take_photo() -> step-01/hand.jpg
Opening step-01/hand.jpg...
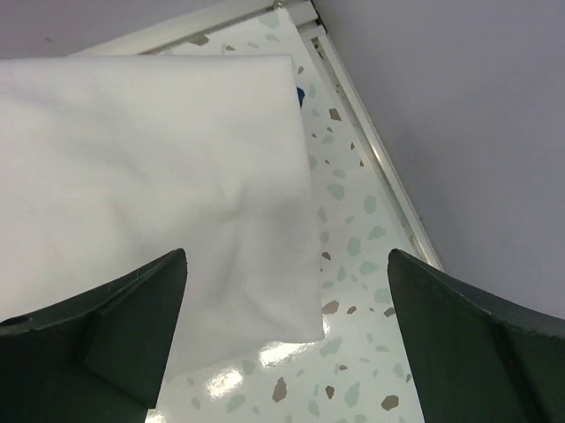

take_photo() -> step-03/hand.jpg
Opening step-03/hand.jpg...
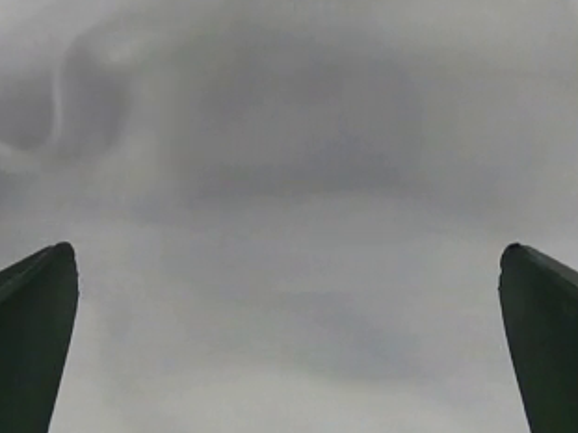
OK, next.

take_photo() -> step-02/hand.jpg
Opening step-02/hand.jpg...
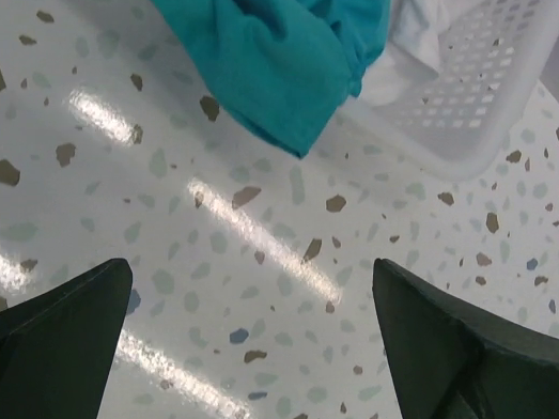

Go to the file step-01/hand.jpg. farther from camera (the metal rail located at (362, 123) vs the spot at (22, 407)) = The metal rail located at (362, 123).
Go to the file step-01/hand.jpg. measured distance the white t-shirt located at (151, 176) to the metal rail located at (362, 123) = 24.1 centimetres.
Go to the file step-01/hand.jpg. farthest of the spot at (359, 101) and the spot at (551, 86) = The spot at (359, 101).
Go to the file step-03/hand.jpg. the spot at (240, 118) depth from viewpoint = 18.5 centimetres.
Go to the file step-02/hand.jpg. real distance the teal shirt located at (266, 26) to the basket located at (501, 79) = 18.1 centimetres.
